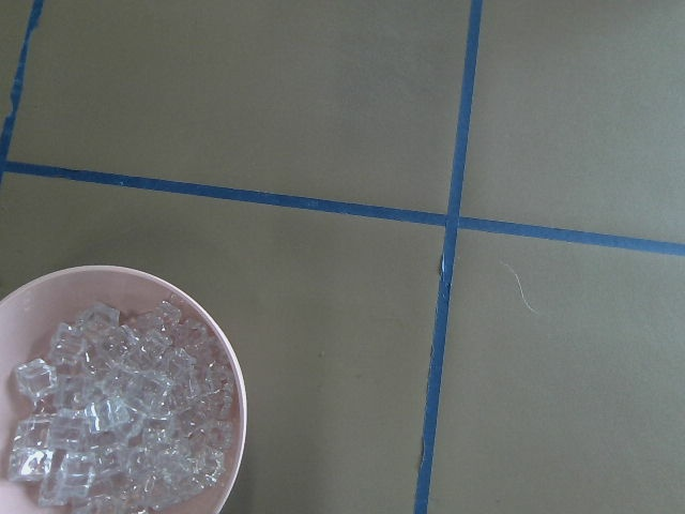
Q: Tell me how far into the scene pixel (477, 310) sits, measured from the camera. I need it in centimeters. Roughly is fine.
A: 41 centimeters
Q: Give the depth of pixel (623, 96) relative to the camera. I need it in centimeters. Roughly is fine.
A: 44 centimeters
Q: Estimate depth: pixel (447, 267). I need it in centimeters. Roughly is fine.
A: 42 centimeters
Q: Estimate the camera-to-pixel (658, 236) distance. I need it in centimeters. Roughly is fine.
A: 42 centimeters
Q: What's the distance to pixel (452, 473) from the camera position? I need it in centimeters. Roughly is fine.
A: 40 centimeters
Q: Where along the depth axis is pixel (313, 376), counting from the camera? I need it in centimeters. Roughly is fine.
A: 41 centimeters
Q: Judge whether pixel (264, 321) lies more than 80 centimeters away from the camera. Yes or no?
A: No
